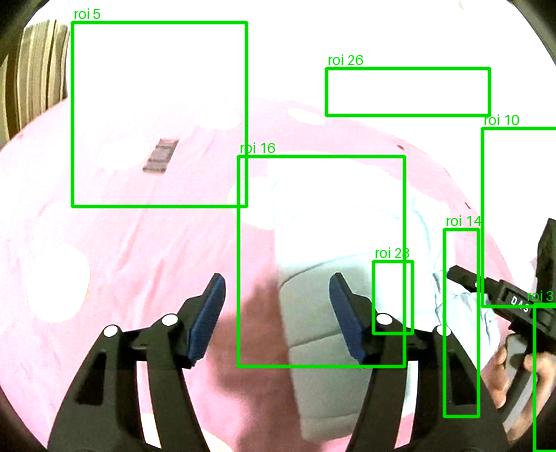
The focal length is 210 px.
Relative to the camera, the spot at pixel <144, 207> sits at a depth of 22.1 centimetres.
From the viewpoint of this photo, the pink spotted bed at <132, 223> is 20.2 centimetres away.
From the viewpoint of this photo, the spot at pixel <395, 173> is 46.7 centimetres away.
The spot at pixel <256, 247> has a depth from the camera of 23.2 centimetres.
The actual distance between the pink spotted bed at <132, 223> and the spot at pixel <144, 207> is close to 2.7 centimetres.
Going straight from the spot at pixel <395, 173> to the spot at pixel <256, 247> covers 41.8 centimetres.
